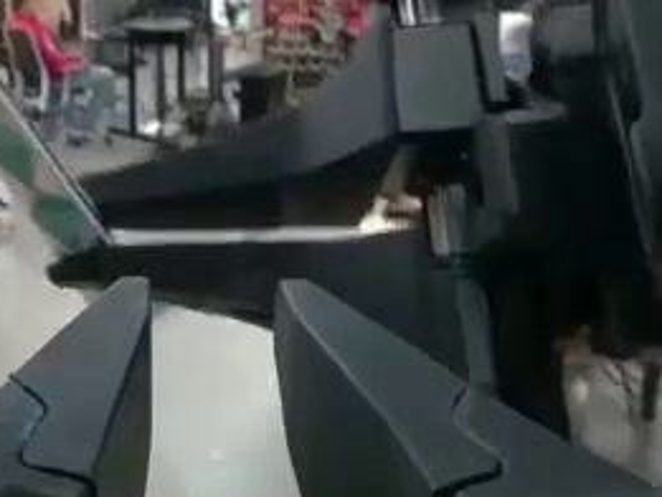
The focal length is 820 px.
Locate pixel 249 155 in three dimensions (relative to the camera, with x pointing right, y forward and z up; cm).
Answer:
(-1.7, 17.0, 1.9)

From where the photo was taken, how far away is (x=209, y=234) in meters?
0.175

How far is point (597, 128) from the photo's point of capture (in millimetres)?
151

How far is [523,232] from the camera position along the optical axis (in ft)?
0.484

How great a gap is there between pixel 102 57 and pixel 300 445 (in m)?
5.943

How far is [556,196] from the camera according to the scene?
5.82 inches

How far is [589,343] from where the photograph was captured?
163 mm

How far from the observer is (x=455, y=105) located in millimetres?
160

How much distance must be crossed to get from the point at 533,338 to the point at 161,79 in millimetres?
5895

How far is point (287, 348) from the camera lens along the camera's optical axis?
0.100 m

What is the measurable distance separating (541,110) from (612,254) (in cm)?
2.8

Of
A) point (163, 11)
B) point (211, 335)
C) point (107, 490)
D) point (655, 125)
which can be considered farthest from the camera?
point (163, 11)

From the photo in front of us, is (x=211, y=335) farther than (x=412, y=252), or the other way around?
(x=211, y=335)

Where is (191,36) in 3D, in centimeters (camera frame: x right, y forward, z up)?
(-99.8, 575.4, 152.2)

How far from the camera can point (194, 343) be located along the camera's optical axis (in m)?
3.246

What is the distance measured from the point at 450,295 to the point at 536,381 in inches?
0.85

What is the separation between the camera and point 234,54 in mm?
5824

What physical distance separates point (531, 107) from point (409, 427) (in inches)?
3.99

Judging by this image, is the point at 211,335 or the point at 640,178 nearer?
the point at 640,178

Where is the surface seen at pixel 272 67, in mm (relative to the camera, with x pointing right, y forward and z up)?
(-424, 5838, 1295)

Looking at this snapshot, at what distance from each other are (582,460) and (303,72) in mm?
5992

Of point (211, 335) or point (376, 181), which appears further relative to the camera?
point (211, 335)

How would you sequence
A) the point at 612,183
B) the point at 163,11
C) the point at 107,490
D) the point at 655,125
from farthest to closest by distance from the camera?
the point at 163,11 → the point at 612,183 → the point at 655,125 → the point at 107,490
